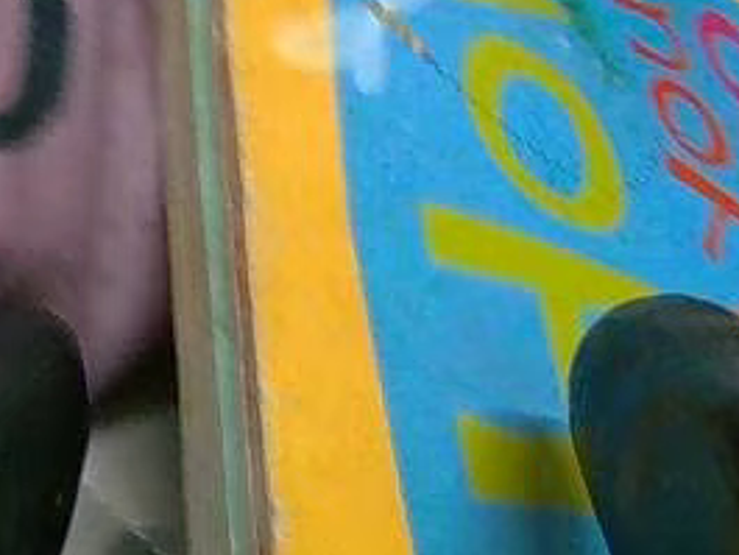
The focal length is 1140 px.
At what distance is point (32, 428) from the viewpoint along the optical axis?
0.296 ft

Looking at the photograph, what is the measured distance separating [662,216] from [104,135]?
0.295ft

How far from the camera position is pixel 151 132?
114 mm

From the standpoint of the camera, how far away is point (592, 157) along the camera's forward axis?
0.527 ft

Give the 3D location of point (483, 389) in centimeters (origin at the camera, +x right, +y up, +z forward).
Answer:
(1.2, -1.2, 11.9)

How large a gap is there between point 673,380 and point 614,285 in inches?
2.26

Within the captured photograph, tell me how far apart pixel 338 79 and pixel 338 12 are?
0.011 metres

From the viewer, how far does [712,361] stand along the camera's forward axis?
90 mm

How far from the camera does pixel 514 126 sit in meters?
0.149

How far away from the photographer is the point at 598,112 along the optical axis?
6.66 inches

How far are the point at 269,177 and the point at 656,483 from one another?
47mm

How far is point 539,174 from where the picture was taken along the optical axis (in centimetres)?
14.8

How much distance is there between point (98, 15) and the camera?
111 mm

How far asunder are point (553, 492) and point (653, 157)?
73mm

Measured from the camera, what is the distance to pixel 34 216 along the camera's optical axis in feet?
0.325

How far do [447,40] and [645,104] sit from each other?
4.8 centimetres

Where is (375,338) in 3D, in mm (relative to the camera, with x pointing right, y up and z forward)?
(0, -6, 111)

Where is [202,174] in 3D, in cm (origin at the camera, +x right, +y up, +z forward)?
(-1.7, 1.0, 11.1)
